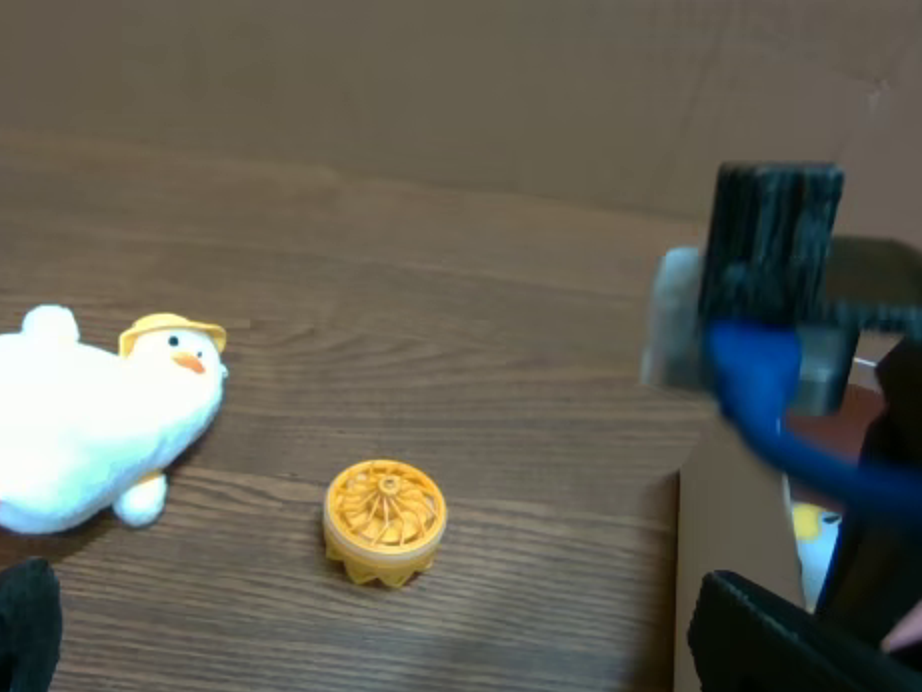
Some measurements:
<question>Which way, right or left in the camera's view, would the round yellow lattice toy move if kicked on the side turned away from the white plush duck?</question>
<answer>Left.</answer>
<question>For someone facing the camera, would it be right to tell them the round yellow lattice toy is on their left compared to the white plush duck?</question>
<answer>Yes.</answer>
